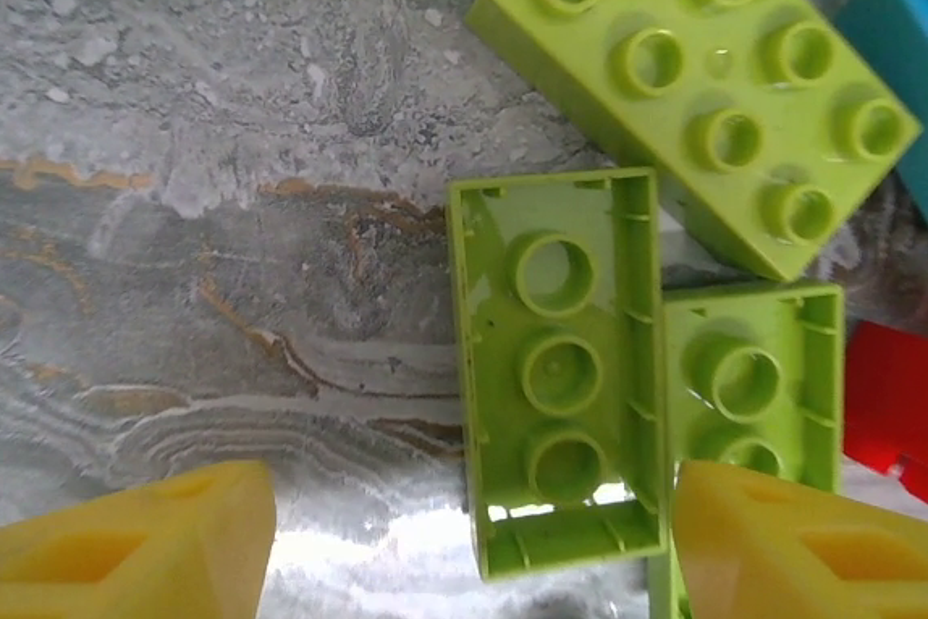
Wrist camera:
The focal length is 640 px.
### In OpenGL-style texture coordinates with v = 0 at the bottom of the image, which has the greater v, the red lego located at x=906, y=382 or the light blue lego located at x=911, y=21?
the light blue lego

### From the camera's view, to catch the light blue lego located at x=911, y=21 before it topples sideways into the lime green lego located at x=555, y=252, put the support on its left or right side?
left

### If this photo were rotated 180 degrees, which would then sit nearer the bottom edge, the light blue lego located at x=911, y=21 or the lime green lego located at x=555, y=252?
the light blue lego

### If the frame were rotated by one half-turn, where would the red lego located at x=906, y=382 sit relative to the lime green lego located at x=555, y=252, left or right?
left

